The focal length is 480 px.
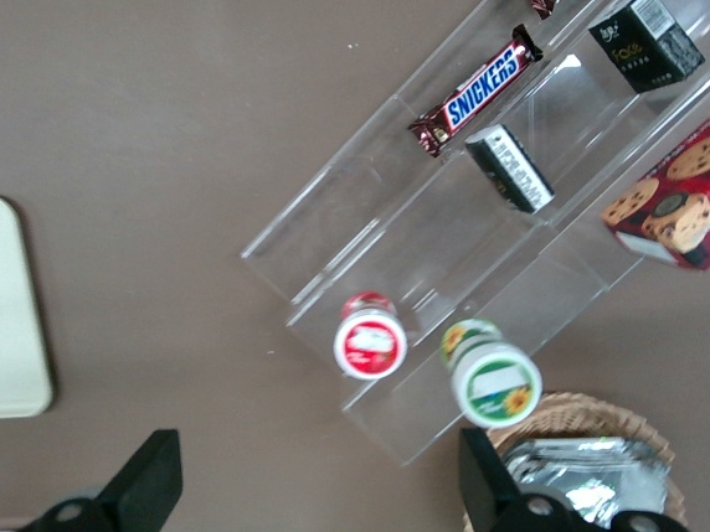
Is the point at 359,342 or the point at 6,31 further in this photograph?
the point at 6,31

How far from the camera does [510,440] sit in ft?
1.701

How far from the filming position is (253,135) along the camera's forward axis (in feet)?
1.680

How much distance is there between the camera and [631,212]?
1.119 feet

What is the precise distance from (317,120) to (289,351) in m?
0.262

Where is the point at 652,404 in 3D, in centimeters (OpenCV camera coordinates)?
(35.4, 16.6, 56.5)

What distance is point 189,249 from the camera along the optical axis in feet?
1.759

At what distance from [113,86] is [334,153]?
24.5 centimetres

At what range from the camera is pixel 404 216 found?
44.5cm

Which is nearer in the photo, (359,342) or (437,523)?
(359,342)

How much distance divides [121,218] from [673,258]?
52.1 centimetres

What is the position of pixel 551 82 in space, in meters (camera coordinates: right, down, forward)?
(0.198, -0.185, 0.481)

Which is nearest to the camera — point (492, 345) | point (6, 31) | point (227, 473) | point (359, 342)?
point (492, 345)

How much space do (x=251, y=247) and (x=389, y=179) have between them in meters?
0.170

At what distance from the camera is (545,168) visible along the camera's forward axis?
0.503 meters

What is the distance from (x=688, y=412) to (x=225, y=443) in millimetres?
558

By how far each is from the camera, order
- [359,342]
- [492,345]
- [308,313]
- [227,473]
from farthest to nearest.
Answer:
[227,473] → [308,313] → [359,342] → [492,345]

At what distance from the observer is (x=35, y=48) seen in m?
0.496

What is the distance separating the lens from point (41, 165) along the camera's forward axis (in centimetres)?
51.9

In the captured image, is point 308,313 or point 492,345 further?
point 308,313

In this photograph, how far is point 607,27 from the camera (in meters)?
0.380

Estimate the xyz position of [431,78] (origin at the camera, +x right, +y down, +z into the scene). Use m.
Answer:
(0.080, -0.196, 0.499)

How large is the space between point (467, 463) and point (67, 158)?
0.549 m
